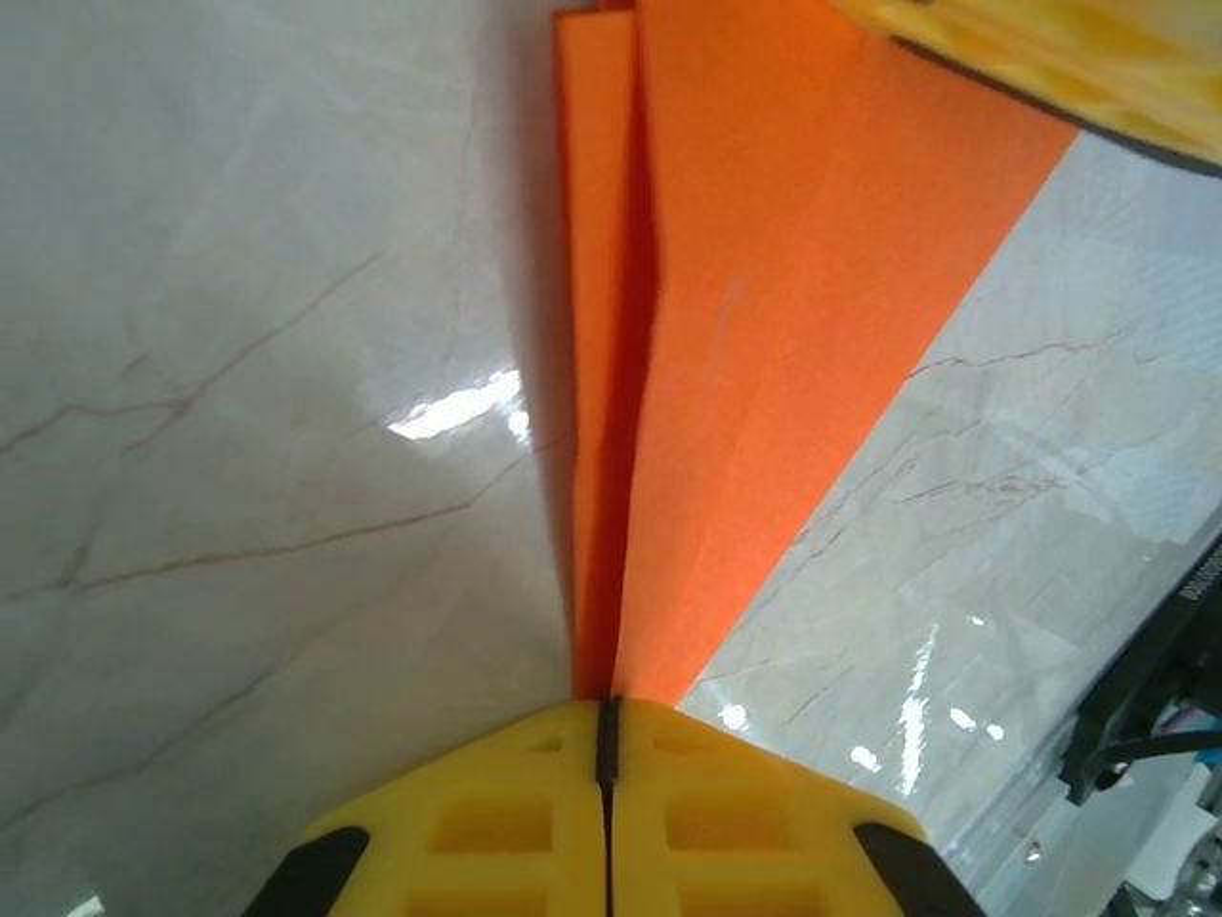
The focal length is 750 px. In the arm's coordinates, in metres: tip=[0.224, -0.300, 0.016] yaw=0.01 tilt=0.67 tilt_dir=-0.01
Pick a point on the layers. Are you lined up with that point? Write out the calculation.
Layers: pixel (802, 287)
Going straight down, the gripper lands at: (594, 732)
Gap right in the image ~ 0.029 m
Gap up in the image ~ 0.053 m
Image right, in the arm's axes = (cos(yaw), sin(yaw)) = (cos(0.01), sin(0.01)) = (1.000, 0.010)
Image up, in the arm's axes = (-sin(yaw), cos(yaw)) = (-0.010, 1.000)
Move = gap right * image right + gap up * image up = 0.029 * (1.000, 0.010) + 0.053 * (-0.010, 1.000) = (0.028, 0.053) m
Goal = tip + move = (0.224, -0.300) + (0.028, 0.053) = (0.252, -0.247) m
Length of the move = sqrt(0.028**2 + 0.053**2) = 0.060 m
Lined up (within 0.02 m)? 0.060 >= 0.02, so no
